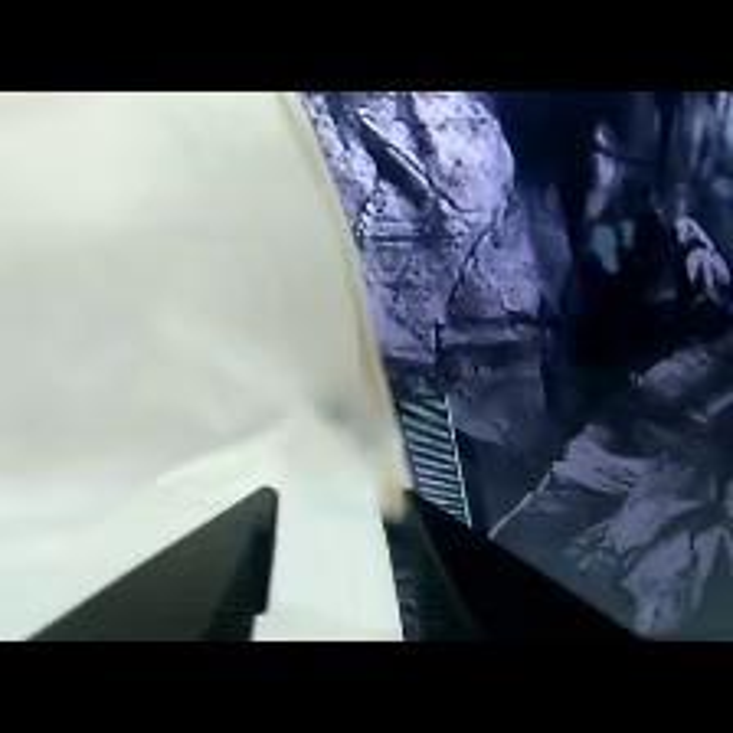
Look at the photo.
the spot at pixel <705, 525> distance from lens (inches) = 10
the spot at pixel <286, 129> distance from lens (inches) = 7
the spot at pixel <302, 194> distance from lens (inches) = 7
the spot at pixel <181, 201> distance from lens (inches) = 7
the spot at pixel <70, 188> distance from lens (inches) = 7
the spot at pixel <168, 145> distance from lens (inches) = 7
